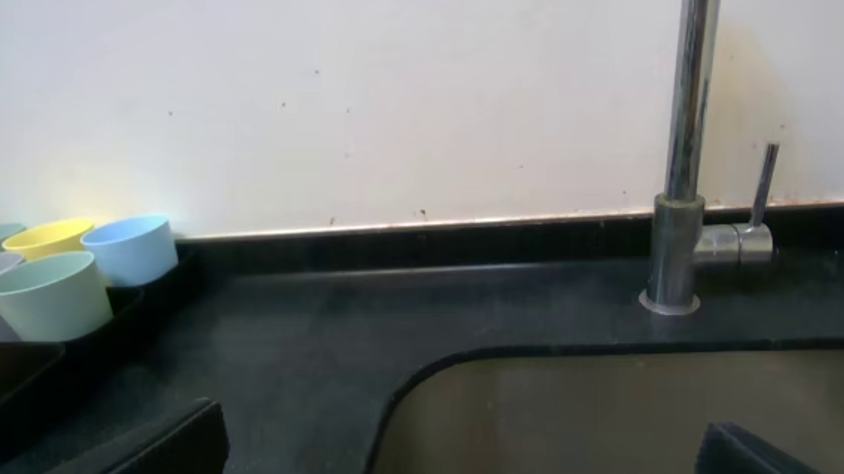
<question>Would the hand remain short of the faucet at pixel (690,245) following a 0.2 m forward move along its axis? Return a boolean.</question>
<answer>true</answer>
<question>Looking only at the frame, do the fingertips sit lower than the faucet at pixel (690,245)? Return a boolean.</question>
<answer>true</answer>
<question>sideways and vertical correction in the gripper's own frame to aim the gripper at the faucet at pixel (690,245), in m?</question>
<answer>right: 0.170 m, then down: 0.087 m</answer>
